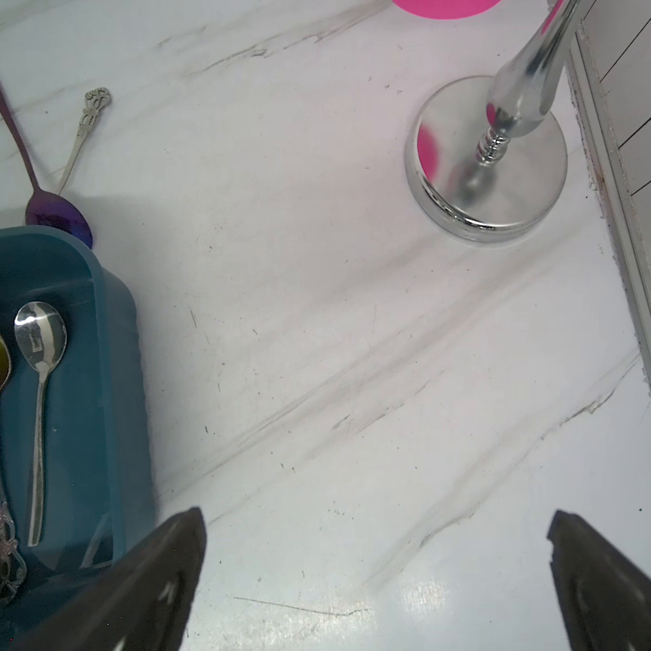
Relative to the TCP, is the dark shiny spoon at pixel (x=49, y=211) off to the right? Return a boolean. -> false
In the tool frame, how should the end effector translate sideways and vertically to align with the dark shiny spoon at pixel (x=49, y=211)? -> 26.6cm left / 3.4cm up
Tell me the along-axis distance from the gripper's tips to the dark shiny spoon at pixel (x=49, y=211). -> 23.7cm
